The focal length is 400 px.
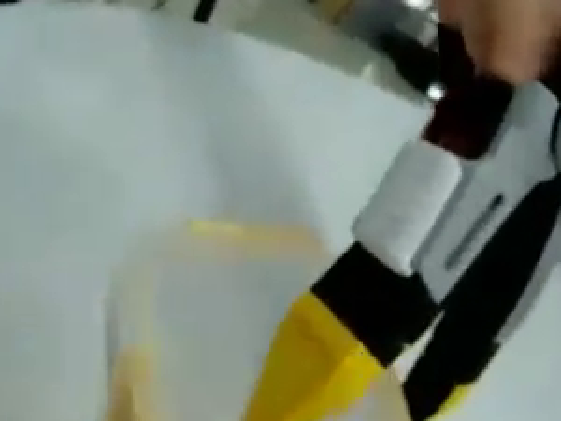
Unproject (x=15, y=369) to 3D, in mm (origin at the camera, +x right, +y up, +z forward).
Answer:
(-121, -72, 143)

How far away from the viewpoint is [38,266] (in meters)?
0.185

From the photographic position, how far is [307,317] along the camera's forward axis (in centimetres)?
10.1

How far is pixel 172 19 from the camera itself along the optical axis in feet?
1.686

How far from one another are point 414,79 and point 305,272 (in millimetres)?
4871

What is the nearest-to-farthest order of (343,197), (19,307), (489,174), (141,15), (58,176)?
(489,174) < (19,307) < (58,176) < (343,197) < (141,15)

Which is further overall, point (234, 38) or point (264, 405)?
point (234, 38)

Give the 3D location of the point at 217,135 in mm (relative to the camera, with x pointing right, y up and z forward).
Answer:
(-54, 67, 347)

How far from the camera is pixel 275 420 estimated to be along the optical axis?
3.81 inches

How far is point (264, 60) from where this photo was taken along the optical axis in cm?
53.8

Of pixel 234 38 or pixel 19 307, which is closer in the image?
pixel 19 307

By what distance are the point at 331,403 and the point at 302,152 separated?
31.9 cm

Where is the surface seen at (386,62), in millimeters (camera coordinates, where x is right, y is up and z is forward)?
(1337, 1806, 4519)

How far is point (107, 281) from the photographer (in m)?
0.201

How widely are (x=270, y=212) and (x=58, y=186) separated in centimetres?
15.7

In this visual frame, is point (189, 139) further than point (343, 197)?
No

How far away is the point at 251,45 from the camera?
565 millimetres

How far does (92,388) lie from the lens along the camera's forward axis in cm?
15.8

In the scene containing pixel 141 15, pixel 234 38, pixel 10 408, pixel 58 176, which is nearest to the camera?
pixel 10 408

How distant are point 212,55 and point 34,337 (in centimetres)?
41.1

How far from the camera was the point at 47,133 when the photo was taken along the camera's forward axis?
0.253 meters

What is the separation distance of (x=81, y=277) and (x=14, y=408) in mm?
82

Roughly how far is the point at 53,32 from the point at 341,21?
4.747m
